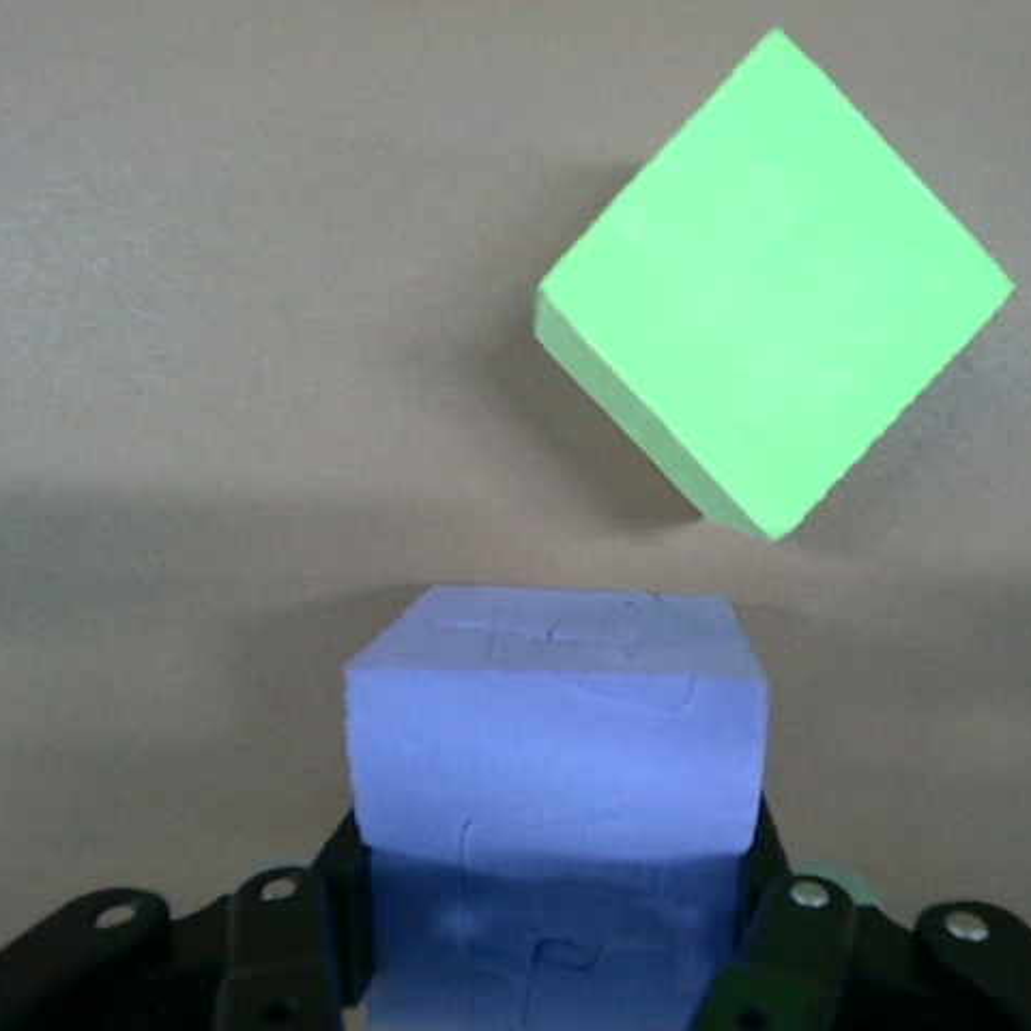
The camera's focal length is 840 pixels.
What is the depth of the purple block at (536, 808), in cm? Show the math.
Physical size ≈ 5.9 cm
Edges: (357, 808), (757, 808)
Size in the image = 757 - 357 = 400 px
Distance from the camera = focal length · physical size / size in the image = 840 · 5.9 / 400 = 12.4 cm
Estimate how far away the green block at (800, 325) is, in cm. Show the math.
Physical size ≈ 5.8 cm
Edges: (639, 175), (896, 415)
Size in the image = √((896 - 639)² + (415 - 175)²) = 352 px
Distance from the camera = focal length · physical size / size in the image = 840 · 5.8 / 352 = 13.8 cm
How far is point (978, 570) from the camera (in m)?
0.206
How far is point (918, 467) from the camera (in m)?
0.202
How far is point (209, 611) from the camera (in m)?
0.191
